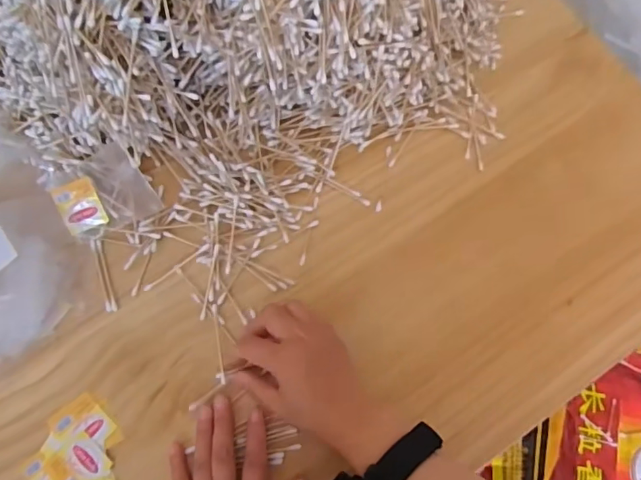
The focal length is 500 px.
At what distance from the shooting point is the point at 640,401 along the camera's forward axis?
3.211ft

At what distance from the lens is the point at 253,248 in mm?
464

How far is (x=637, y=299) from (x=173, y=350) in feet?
1.451

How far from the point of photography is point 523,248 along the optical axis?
0.495 metres

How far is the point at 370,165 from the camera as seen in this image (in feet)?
1.678

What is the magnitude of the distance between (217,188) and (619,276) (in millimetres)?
398

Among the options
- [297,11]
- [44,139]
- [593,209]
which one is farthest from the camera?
[593,209]

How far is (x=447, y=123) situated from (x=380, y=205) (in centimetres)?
11.8

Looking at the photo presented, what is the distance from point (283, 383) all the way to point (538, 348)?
25.2 centimetres

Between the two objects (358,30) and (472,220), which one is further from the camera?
(472,220)

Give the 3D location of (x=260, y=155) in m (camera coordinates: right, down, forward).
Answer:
(-0.060, -0.081, 0.499)

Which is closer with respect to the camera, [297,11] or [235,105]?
[297,11]

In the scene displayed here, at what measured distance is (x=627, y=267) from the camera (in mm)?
500

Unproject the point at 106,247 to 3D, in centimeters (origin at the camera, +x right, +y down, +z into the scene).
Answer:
(-20.0, 0.9, 45.6)

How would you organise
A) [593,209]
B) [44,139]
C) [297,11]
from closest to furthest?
[297,11]
[44,139]
[593,209]

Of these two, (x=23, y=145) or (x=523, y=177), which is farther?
(x=523, y=177)

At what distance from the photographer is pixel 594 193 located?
20.41 inches

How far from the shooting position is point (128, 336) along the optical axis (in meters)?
0.434

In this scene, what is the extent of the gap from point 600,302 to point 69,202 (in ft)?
1.664

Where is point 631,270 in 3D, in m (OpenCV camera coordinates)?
(0.302, 0.032, 0.500)

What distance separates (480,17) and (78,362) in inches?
20.94

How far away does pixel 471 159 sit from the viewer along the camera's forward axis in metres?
0.525

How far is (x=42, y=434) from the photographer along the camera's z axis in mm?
396
